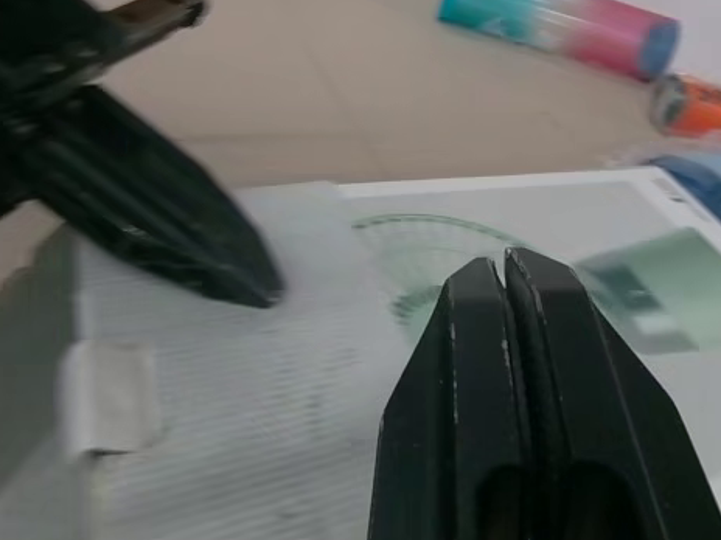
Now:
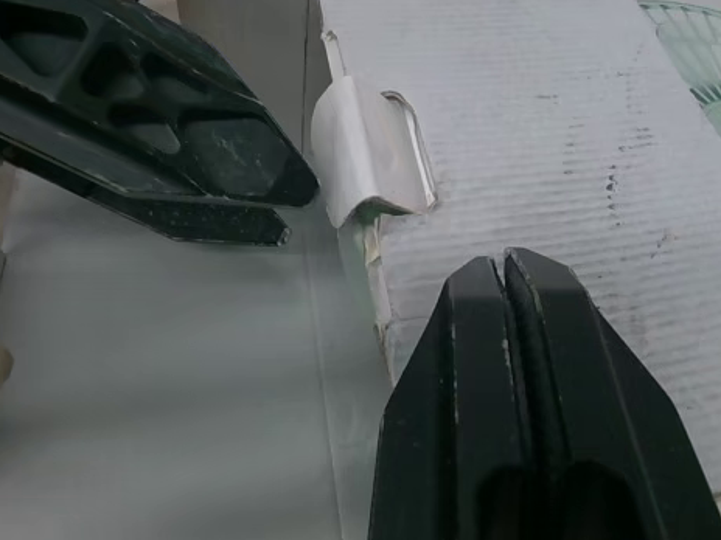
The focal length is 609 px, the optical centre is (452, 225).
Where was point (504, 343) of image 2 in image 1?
on the gripper
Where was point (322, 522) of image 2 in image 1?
out of view
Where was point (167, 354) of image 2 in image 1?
out of view
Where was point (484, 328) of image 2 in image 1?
on the gripper
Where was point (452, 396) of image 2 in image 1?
on the gripper
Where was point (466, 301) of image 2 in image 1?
on the gripper
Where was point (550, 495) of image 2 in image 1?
on the gripper
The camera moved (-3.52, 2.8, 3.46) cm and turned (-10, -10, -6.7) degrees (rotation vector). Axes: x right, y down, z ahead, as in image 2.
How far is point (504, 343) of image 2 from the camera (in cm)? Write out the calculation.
Match in image 1: it moves with the camera, so can't triangulate
Estimated depth: about 7.1 cm
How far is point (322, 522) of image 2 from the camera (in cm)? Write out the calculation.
Match in image 1: out of view, so can't triangulate
Estimated depth: about 14.3 cm
